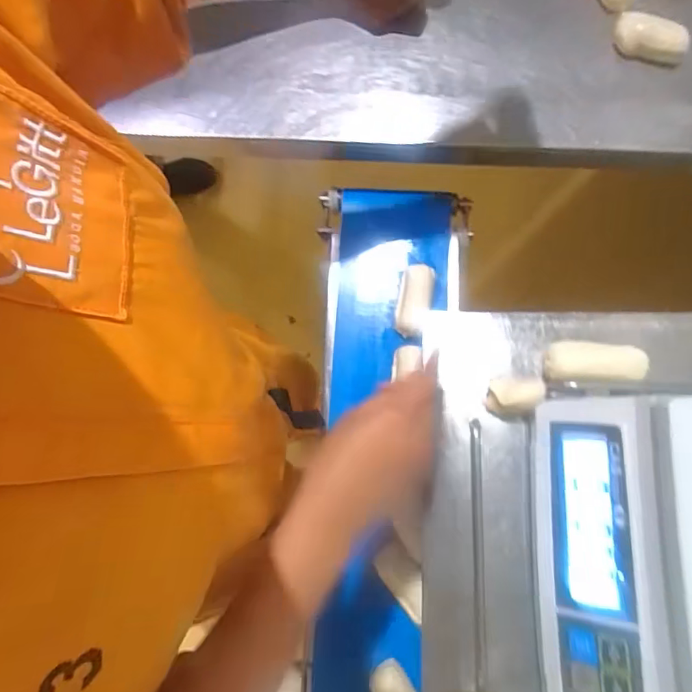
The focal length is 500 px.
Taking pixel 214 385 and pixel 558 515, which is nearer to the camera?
pixel 214 385

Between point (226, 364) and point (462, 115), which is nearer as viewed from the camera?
point (226, 364)

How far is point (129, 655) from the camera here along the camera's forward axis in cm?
23.0

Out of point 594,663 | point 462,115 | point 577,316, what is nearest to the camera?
point 594,663

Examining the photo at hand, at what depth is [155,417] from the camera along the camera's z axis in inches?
9.29

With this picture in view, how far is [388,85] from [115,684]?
0.643 m

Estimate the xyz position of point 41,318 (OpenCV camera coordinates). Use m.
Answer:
(-0.116, -0.011, 0.206)

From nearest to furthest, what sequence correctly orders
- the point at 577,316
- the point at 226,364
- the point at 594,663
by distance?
1. the point at 226,364
2. the point at 594,663
3. the point at 577,316

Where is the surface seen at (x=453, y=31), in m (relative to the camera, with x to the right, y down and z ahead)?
(0.144, -0.414, 0.633)

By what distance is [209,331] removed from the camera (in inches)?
10.64

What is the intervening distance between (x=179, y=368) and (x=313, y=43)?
23.27 inches

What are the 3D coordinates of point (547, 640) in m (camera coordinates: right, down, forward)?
(0.155, 0.224, 0.370)

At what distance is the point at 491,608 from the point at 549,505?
0.323ft

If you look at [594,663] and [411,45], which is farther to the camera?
[411,45]

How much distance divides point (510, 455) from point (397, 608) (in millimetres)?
274

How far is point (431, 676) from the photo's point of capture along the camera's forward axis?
1.366ft

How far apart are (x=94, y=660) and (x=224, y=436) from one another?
0.102 metres

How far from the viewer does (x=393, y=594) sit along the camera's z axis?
0.591 metres

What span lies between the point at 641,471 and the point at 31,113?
0.433 meters

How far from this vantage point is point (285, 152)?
2.204ft

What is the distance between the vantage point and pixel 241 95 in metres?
0.667

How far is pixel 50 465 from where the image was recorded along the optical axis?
0.651ft

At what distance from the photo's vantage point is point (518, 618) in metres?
0.401
